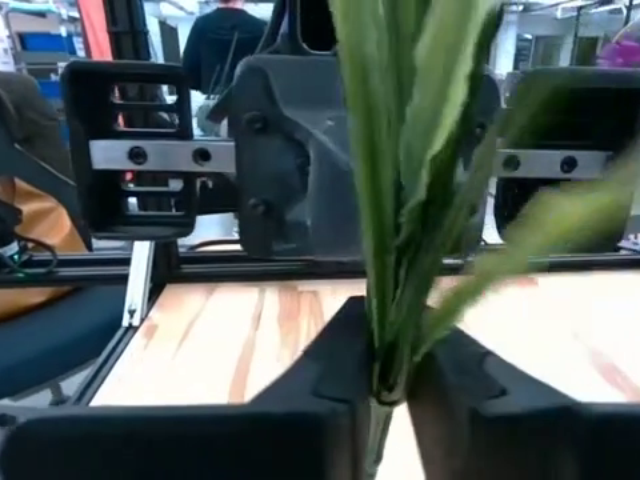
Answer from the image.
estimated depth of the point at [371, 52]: 7.2 centimeters
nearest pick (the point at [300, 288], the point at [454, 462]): the point at [454, 462]
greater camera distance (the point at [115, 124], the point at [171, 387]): the point at [171, 387]
